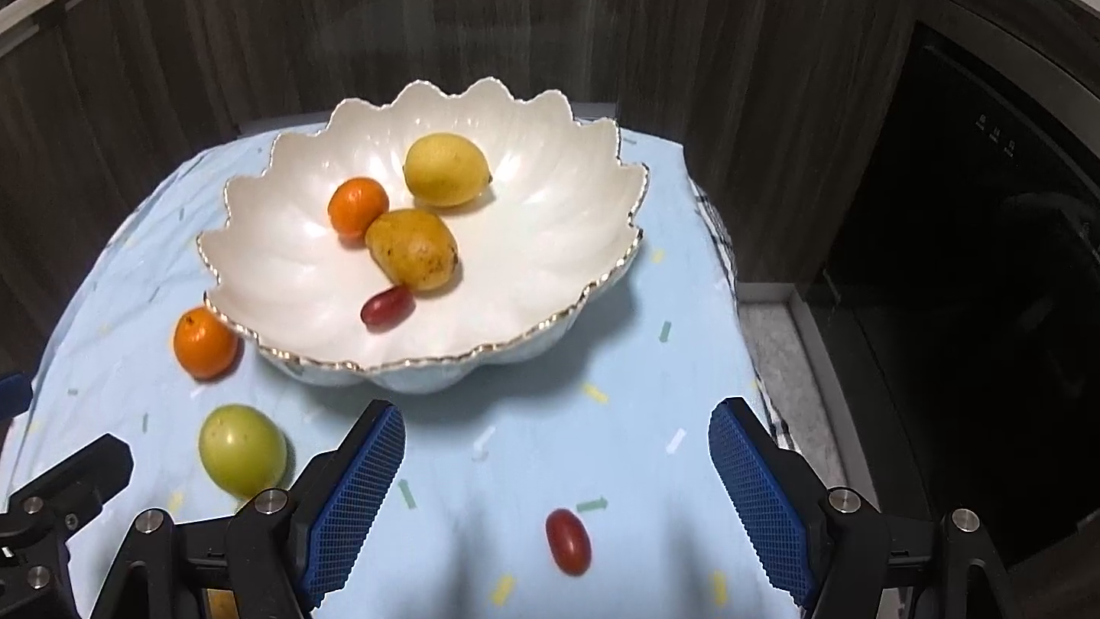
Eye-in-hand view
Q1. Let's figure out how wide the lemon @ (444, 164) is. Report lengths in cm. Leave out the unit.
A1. 5.9

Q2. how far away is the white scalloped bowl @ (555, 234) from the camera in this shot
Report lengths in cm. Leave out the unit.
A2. 32.5

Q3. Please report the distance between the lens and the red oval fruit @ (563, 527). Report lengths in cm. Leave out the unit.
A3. 18.6

